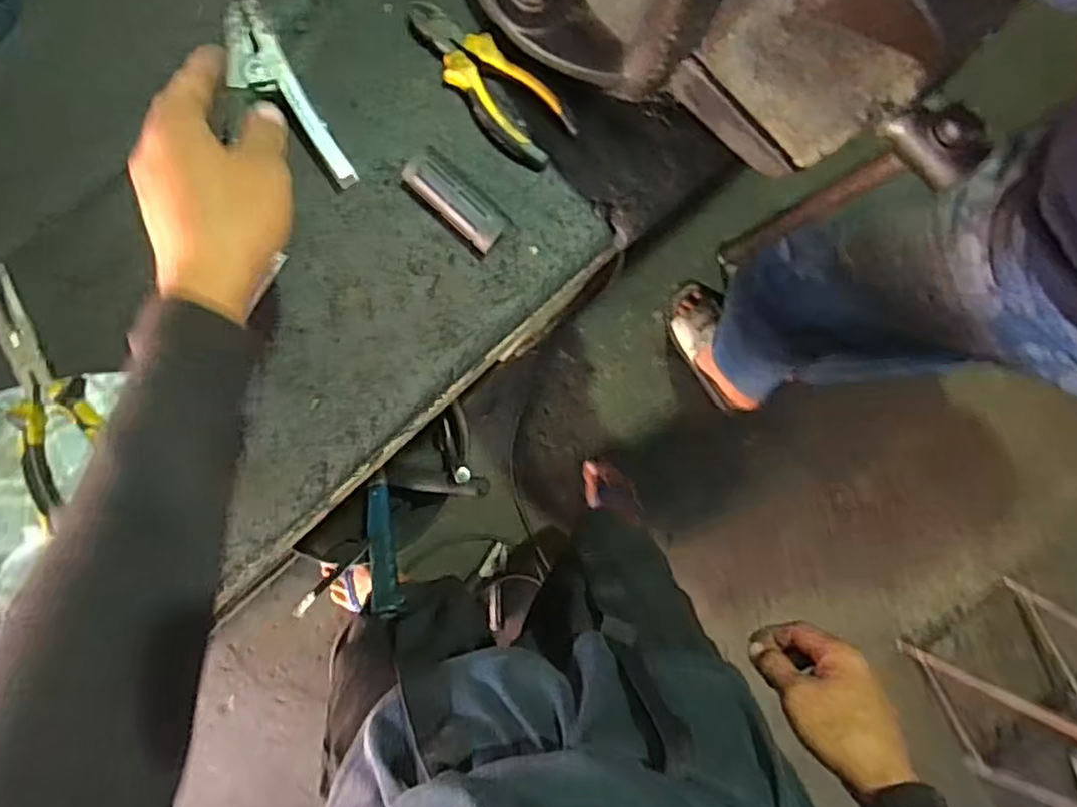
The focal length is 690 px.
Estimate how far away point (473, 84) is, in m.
0.514
